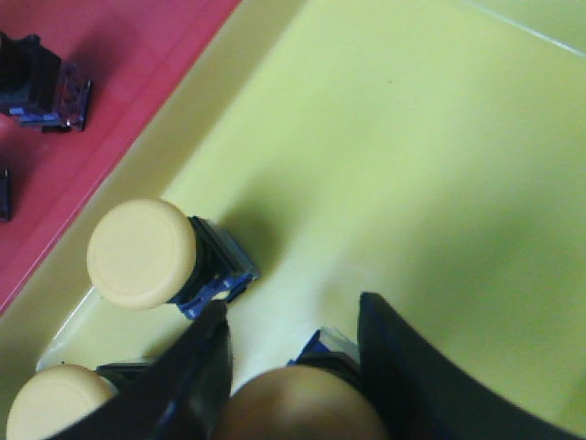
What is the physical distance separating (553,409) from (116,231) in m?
0.178

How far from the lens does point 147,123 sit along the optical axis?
0.713 ft

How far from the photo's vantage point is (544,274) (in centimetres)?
18.9

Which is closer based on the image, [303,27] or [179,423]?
[179,423]

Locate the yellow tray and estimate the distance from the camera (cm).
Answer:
(412, 137), 21.5 cm

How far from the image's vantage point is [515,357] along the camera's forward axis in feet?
0.606

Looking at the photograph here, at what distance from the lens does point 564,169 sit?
0.643ft

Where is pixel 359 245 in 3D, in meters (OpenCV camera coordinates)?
(0.032, 0.017, 0.211)

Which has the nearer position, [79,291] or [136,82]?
[79,291]

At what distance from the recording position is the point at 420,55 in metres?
0.224

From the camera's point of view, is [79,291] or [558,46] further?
[79,291]

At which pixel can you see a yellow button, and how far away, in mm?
(302, 407), 88 mm

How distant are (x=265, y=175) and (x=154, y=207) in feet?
0.272

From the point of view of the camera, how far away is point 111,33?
27.5cm

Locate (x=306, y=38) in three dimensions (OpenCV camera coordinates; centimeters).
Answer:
(0.9, -9.1, 24.1)

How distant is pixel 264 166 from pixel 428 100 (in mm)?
86

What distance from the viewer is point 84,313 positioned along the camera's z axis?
0.236 metres

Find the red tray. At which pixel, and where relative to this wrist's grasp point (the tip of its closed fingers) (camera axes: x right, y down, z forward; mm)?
[138, 47], offset (-92, -128, 152)

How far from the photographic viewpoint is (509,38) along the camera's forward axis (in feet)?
0.707
